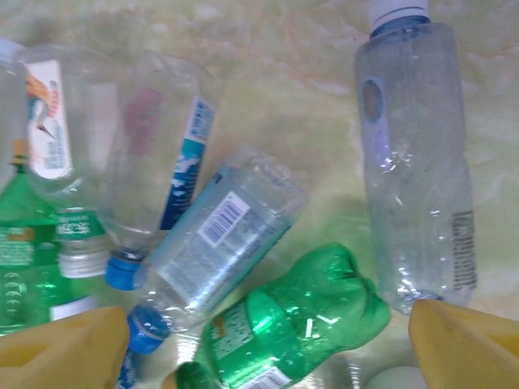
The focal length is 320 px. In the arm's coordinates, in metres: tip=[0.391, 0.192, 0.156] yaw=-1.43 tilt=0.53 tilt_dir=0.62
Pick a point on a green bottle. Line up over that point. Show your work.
Green bottle: pixel (319, 311)
Going straight down, the gripper lands at: (309, 259)
Gap right in the image: about 0.006 m
Gap up in the image: about -0.027 m
Image right, in the arm's axes = (cos(yaw), sin(yaw)) = (cos(-1.43), sin(-1.43)) = (0.140, -0.990)
Image up, in the arm's axes = (-sin(yaw), cos(yaw)) = (0.990, 0.140)
Move = gap right * image right + gap up * image up = 0.006 * (0.140, -0.990) + (-0.027) * (0.990, 0.140) = (-0.026, -0.010) m
Target = tip + move = (0.391, 0.192) + (-0.026, -0.010) = (0.365, 0.182) m
Length of the move = sqrt((-0.026)^2 + (-0.010)^2) = 0.028 m
Already lined up (within 0.02 m)? 0.028 >= 0.02, so no
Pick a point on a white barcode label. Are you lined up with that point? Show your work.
White barcode label: pixel (231, 210)
Going straight down, the gripper lands at: (309, 259)
Gap right in the image: about -0.042 m
Gap up in the image: about 0.031 m
Image right, in the arm's axes = (cos(yaw), sin(yaw)) = (cos(-1.43), sin(-1.43)) = (0.140, -0.990)
Image up, in the arm's axes = (-sin(yaw), cos(yaw)) = (0.990, 0.140)
Move = gap right * image right + gap up * image up = -0.042 * (0.140, -0.990) + 0.031 * (0.990, 0.140) = (0.025, 0.046) m
Target = tip + move = (0.391, 0.192) + (0.025, 0.046) = (0.416, 0.238) m
Length of the move = sqrt(0.025^2 + 0.046^2) = 0.052 m
Lined up (within 0.02 m)? 0.052 >= 0.02, so no
